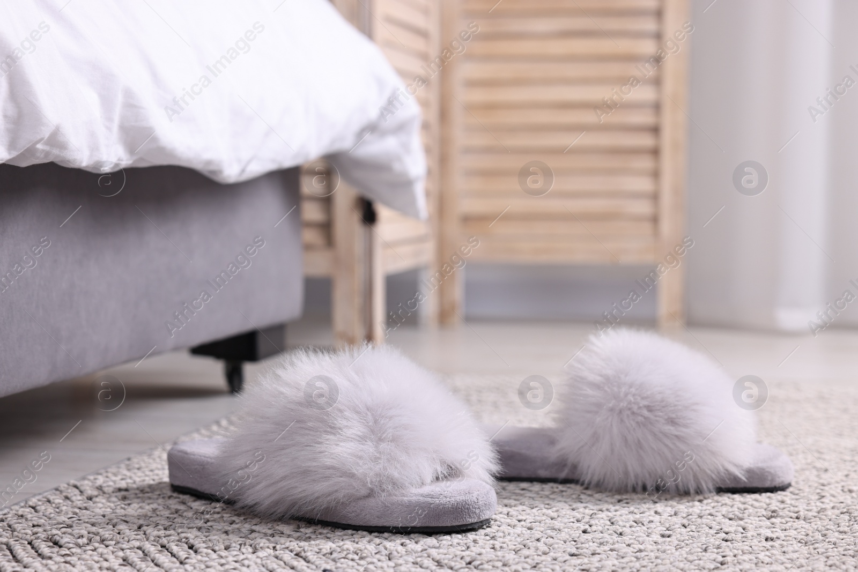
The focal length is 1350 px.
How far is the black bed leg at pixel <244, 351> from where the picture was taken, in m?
1.500 m.
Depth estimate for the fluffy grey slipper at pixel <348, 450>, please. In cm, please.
94.9 cm.
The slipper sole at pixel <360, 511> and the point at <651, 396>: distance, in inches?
9.9 in.
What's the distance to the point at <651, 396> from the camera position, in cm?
105.0 cm.
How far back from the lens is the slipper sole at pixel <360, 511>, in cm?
95.1 cm.
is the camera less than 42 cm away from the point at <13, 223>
No.
